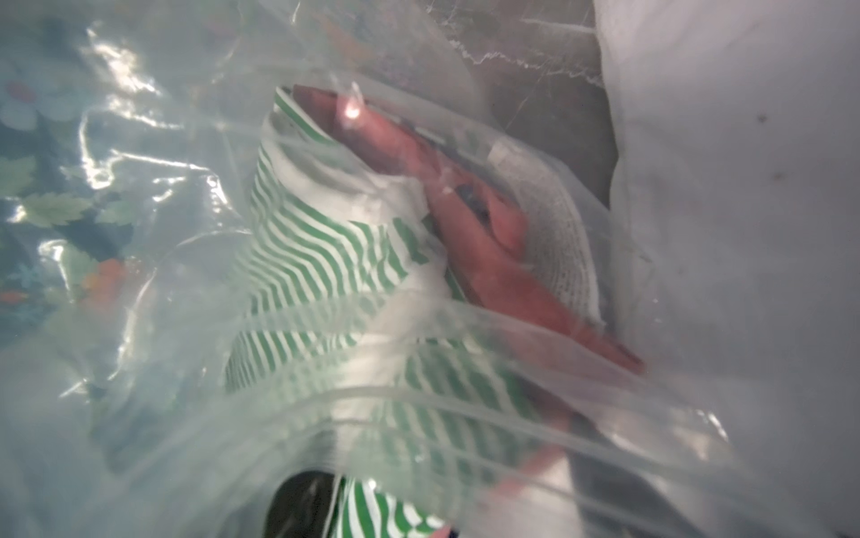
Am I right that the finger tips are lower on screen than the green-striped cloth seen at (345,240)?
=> yes
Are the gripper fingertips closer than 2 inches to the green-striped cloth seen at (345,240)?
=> no
